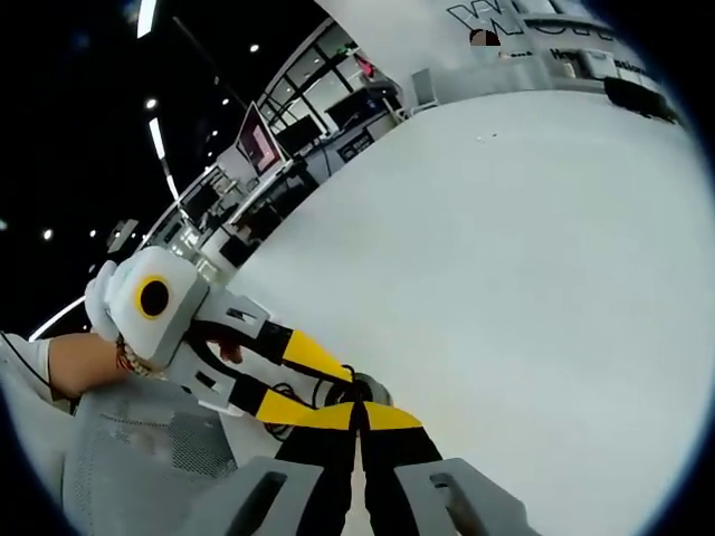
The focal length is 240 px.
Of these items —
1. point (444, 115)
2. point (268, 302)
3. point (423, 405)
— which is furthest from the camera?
point (444, 115)

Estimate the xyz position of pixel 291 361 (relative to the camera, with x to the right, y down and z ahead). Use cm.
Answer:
(-4.1, 4.6, 13.2)

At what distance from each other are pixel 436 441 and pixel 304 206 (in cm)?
59.7

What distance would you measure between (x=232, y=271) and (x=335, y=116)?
262.8cm

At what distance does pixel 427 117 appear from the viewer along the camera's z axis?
674 millimetres

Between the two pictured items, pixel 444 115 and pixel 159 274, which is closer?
pixel 159 274

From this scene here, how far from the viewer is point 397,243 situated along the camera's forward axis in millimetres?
250

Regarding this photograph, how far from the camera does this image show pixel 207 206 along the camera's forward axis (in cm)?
254.2

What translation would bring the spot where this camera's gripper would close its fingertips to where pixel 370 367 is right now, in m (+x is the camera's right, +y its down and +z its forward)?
(0.004, -0.001, 0.040)

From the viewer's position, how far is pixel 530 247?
15.2cm

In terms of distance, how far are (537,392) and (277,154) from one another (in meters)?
0.728

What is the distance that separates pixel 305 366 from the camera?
13.4 cm

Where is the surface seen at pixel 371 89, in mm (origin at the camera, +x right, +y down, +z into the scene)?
(106, -1808, 1632)

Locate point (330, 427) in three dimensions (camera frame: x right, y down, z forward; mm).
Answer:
(-11, 53, 75)

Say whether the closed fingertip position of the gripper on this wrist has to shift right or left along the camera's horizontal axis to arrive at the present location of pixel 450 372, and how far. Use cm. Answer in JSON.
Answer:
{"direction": "right", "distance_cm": 5.2}

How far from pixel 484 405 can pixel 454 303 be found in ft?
0.259

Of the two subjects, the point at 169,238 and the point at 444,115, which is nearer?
the point at 444,115

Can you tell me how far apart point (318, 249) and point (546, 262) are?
0.293 m

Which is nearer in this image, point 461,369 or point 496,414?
point 496,414

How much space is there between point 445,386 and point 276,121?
4.338 metres

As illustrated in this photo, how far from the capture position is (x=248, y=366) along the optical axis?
248mm

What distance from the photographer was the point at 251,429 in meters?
0.179

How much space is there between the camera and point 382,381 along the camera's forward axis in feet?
0.501

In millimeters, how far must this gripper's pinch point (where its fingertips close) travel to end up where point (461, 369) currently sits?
59

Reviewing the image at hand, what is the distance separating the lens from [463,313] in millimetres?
154

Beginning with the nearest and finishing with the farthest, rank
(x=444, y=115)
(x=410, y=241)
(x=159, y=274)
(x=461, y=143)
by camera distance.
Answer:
(x=159, y=274) → (x=410, y=241) → (x=461, y=143) → (x=444, y=115)

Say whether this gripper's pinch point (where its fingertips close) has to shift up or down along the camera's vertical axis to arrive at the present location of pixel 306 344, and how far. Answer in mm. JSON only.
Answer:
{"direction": "up", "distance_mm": 25}
